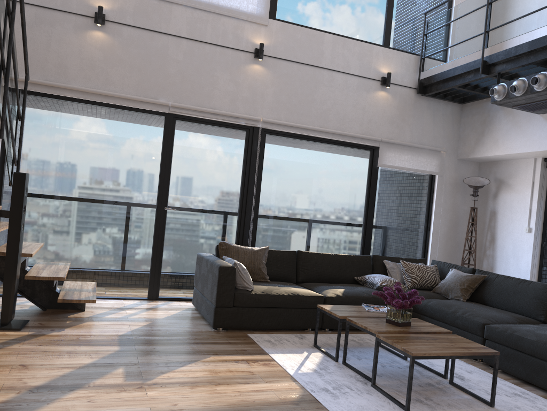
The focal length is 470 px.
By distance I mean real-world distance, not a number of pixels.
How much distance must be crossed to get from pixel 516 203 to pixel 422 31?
256cm

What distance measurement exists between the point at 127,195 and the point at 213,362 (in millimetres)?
2413

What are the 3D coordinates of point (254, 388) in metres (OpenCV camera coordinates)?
(-0.12, 1.08, 2.91)

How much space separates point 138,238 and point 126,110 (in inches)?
53.7

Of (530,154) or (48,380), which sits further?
(530,154)

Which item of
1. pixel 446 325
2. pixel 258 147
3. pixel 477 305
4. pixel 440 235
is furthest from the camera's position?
pixel 440 235

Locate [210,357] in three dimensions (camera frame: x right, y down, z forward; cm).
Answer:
(-46, 105, 342)

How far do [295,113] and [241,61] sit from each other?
86 centimetres

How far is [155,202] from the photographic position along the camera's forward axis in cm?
517

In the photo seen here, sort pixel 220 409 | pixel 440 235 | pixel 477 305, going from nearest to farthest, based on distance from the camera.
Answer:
pixel 220 409 → pixel 477 305 → pixel 440 235

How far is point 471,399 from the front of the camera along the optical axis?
3.08 m

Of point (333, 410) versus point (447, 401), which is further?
point (447, 401)

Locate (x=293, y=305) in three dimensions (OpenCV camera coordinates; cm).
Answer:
(18, 86, 437)

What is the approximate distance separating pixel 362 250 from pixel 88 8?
4.17 m

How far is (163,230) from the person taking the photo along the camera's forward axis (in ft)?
17.1

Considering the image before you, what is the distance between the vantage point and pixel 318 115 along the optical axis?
574 cm

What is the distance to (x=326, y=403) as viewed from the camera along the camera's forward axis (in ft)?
9.13

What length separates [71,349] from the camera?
130 inches

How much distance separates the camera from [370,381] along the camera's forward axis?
10.5 ft

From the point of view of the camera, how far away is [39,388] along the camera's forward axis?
2.61 m

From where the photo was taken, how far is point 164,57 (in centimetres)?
508

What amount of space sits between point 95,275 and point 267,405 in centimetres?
298

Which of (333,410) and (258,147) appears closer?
(333,410)
